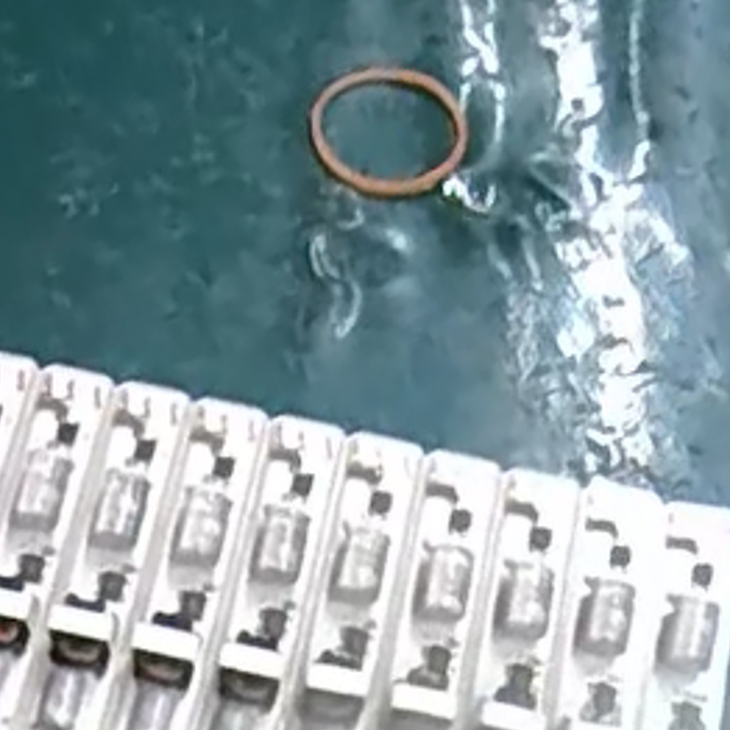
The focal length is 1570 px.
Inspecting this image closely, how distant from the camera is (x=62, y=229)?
0.311 m

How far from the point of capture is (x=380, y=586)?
0.919 feet

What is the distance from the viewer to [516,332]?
1.022ft

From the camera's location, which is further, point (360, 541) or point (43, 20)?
point (43, 20)

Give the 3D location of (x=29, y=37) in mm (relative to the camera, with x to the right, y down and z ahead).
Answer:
(-70, -68, 331)

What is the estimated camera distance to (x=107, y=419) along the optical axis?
294 millimetres

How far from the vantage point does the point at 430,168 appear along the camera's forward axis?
326mm

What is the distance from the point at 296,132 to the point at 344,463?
75 millimetres

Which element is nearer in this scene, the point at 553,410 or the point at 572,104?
the point at 553,410

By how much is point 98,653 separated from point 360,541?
0.052m

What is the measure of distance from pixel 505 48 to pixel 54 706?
16.7cm

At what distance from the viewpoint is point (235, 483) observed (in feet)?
0.950

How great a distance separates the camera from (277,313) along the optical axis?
309mm

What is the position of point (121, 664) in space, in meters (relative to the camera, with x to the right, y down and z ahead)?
(-0.043, 0.052, 0.269)

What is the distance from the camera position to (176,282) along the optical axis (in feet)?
1.013

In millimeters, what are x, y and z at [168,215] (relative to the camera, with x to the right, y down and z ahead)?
(-39, -30, 315)

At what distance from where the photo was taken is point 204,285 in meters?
0.309

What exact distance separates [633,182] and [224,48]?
8.9 centimetres

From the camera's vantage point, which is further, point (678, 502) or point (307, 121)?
point (307, 121)

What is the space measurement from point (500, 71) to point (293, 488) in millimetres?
103
